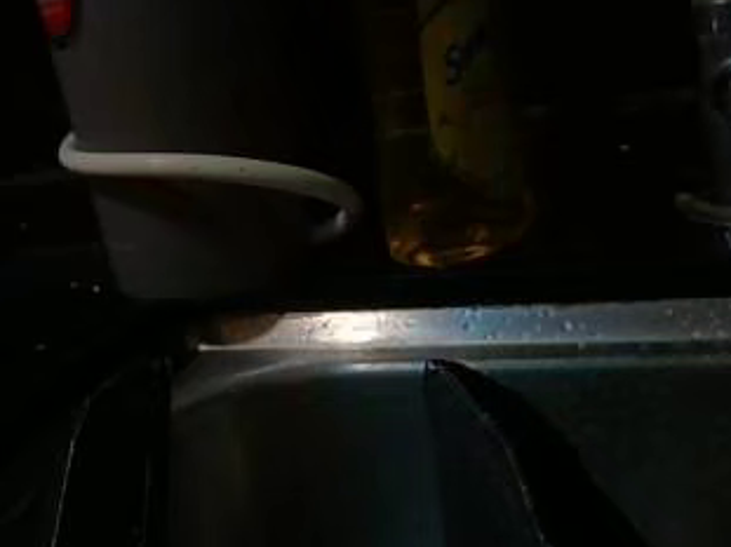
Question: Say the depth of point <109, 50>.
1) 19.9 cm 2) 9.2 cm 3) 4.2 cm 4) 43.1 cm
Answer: 4)

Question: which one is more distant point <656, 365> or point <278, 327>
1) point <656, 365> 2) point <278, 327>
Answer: 2)

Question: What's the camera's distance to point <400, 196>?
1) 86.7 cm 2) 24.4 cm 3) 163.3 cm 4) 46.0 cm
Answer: 4)

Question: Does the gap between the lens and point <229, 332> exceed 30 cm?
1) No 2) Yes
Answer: 2)

